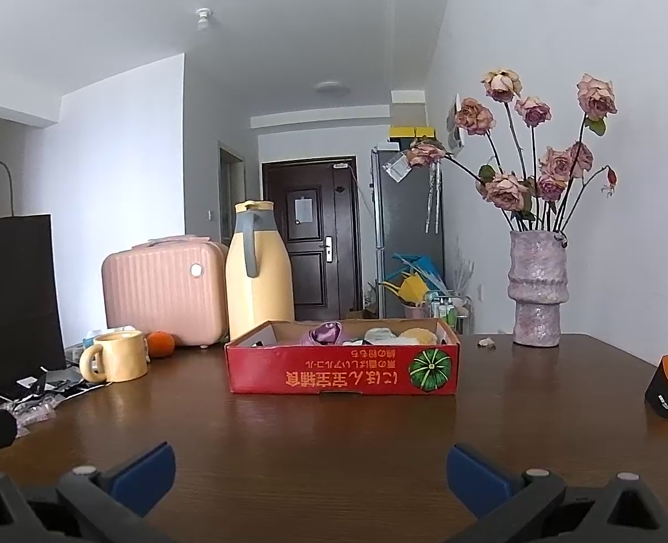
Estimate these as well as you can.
**Question:** Say which is nearer to the lens: the wooden table located at (340, 436) or the point at (47, 87).
**Answer:** The wooden table located at (340, 436) is closest.

**Question:** Between the point at (50, 252) and the red cardboard box located at (342, 371), which is further from where the shot was taken?
**Answer:** The point at (50, 252) is the more distant one.

**Question:** For the log: distance between the point at (392, 404) and the red cardboard box located at (342, 371)?
**Answer:** Roughly 8.3 centimetres in a straight line.

